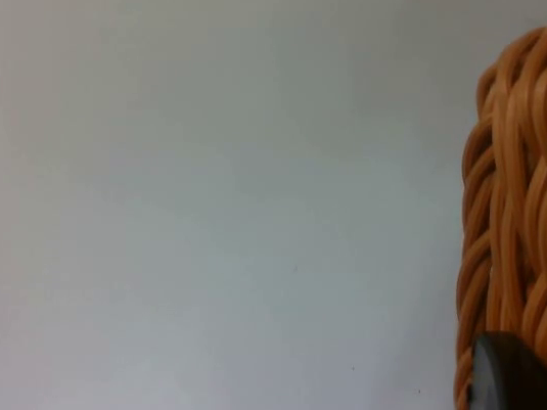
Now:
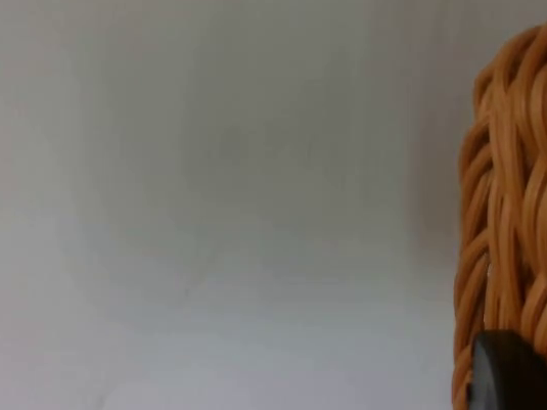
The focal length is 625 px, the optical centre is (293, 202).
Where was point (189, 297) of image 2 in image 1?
[343, 244]
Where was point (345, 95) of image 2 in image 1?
[451, 157]
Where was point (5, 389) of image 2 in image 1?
[242, 260]
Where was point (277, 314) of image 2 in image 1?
[384, 273]
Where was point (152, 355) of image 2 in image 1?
[316, 271]
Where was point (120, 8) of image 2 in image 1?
[356, 75]
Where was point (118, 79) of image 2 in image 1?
[344, 110]
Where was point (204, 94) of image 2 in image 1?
[382, 132]
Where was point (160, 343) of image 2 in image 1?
[321, 265]
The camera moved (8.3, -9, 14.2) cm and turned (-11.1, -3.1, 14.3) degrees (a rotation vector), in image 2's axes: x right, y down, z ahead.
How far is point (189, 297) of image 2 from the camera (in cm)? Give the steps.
Match in image 1: (343, 244)
Lens distortion: small
Corrected for the turn = (343, 244) rotated by (11.1, 3.1, -14.3) degrees = (371, 105)
Disparity in y = 105 − 297 = -192 px
Pixels from centre = 105 − 202 = -97 px
Depth = (focal length × move down − pixels from centre × move ahead) / disparity = (625 × (-9) − (-97) × 14.2) / (-192) = (-5625 − (-1377.4)) / (-192) = -4247.6 / (-192) = 22.1 cm
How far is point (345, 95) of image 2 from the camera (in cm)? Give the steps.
Match in image 1: (451, 157)
Lens distortion: small
Corrected for the turn = (451, 157) rotated by (11.1, 3.1, -14.3) degrees = (462, -13)
Disparity in x = 462 − 345 = 117 px
Pixels from centre = 462 − 293 = 169 px
Depth = (focal length × move right − pixels from centre × move ahead) / disparity = (625 × 8.3 − 169 × 14.2) / 117 = (5187.5 − 2399.8) / 117 = 2787.7 / 117 = 23.8 cm
